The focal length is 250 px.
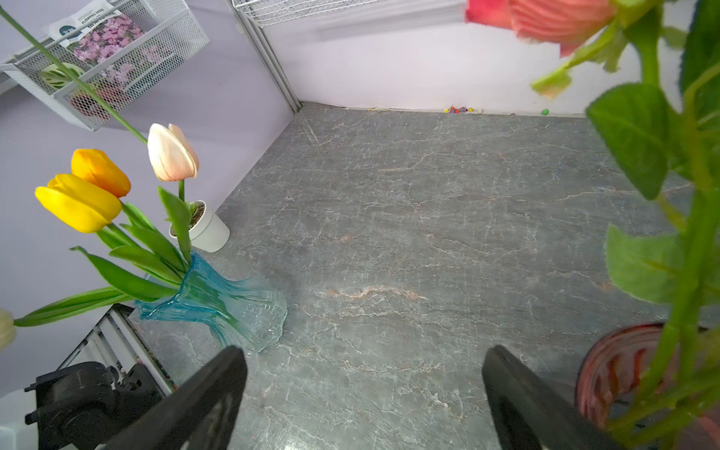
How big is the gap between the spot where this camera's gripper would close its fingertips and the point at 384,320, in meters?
0.301

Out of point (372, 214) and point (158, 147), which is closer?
point (158, 147)

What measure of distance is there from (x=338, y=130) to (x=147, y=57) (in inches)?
16.14

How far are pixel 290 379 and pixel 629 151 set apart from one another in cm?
43.1

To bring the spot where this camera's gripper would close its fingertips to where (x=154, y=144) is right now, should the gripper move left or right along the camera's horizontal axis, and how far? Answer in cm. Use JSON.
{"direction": "left", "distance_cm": 17.3}

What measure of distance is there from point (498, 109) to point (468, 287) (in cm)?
37.7

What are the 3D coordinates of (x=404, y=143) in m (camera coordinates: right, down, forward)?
(0.099, -0.164, 0.585)

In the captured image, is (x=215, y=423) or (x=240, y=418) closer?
(x=215, y=423)

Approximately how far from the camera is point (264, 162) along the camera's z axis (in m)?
0.730

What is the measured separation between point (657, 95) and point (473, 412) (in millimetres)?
330

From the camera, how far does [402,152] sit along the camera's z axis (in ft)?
1.871

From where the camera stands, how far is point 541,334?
311 millimetres

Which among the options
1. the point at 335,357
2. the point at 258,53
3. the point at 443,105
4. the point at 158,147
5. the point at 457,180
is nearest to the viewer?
the point at 158,147

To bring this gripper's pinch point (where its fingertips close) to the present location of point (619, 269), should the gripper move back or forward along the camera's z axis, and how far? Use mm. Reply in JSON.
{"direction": "forward", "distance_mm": 23}

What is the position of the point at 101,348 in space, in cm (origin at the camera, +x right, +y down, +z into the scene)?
(-55.8, 25.8, 53.9)

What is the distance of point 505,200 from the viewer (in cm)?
42.6

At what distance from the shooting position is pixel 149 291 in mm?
280

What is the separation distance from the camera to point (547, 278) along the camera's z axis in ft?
1.121

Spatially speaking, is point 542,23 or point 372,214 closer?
point 542,23

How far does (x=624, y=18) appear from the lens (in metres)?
0.076

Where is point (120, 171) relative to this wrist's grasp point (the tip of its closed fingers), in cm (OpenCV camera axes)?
(-22.0, -9.0, 13.4)

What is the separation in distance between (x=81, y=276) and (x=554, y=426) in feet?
2.679

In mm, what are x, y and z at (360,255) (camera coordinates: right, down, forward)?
(-1, 61, 456)

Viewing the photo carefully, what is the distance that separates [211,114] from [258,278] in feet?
1.571

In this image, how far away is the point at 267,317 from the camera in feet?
1.317

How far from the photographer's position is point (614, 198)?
14.62 inches

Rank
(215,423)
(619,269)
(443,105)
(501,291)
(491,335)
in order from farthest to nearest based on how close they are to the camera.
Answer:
1. (443,105)
2. (501,291)
3. (491,335)
4. (619,269)
5. (215,423)
